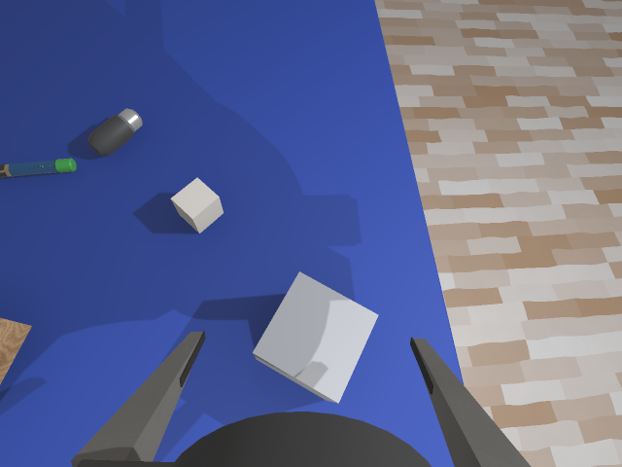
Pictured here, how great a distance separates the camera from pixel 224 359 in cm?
25.2

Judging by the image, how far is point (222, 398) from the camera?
0.242 metres

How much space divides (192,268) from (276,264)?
6.3 centimetres

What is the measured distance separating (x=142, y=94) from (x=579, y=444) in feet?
3.686

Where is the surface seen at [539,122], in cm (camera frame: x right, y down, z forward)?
(78.0, -37.9, 123.3)

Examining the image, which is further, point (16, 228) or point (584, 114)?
point (584, 114)

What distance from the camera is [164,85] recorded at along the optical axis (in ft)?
1.118

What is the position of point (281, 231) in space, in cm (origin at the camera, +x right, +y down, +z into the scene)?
(-2.4, -0.2, 29.4)

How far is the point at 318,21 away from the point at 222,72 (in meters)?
0.127

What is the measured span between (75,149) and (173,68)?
0.119 metres

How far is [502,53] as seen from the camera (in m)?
1.352

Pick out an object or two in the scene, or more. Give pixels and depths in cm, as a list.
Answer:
- plug (115,132): 29.4 cm
- block (197,204): 26.6 cm
- cube (316,338): 21.0 cm

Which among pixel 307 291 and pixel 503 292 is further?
pixel 503 292

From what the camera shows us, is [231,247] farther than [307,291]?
Yes

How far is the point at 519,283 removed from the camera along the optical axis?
3.252 feet

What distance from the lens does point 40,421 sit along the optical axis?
0.228 meters

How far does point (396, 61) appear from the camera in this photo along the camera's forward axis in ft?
4.200

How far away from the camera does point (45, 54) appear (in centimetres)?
34.1
